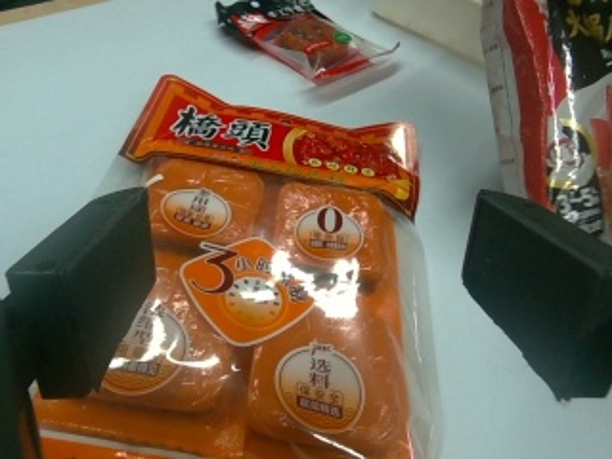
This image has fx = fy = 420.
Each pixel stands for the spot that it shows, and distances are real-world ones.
> Checking: how far is the point at (291, 366) from the point at (274, 259)?
5.3 cm
> The point at (437, 132) or the point at (482, 427): which one is farther away from the camera?
The point at (437, 132)
> Please report the distance between the lens and the point at (274, 259).
19.5 cm
> Depth reading at the point at (599, 29)?
23.4 cm
